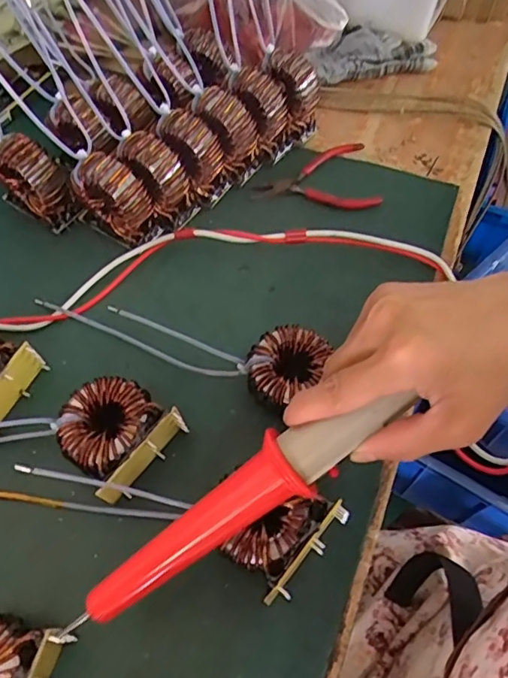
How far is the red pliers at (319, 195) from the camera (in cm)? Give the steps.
Opposite edges: (251, 188), (363, 149)
Actual size across the line of sight ≈ 11.6 cm
Size in the image = √((363 - 251)² + (188 - 149)²) = 119 px
Focal length ≈ 530 px
Depth = focal length · actual size / size in the image = 530 · 11.6 / 119 = 51.7 cm
